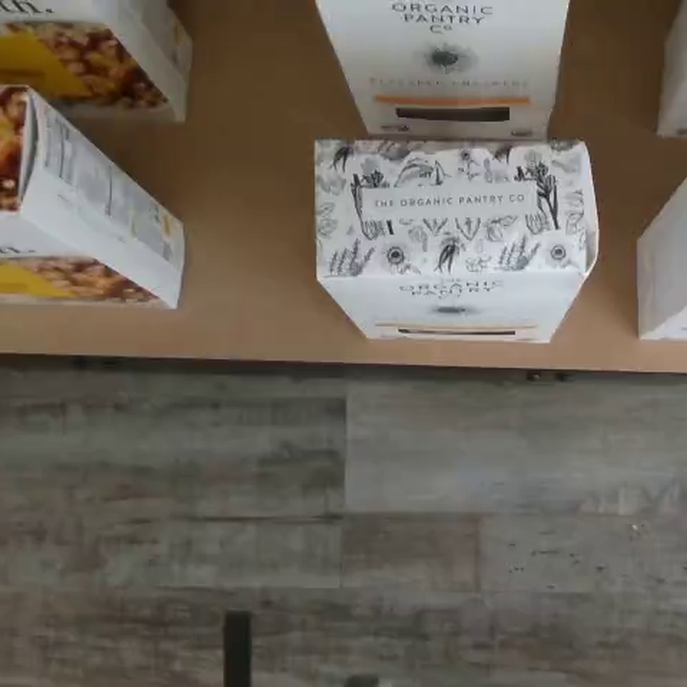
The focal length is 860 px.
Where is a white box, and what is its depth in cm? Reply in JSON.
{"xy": [457, 236], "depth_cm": 37.5}
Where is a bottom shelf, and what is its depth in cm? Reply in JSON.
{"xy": [251, 307], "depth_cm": 56.3}
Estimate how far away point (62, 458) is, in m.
0.63
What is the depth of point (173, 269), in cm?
54.9
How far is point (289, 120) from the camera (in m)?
0.58
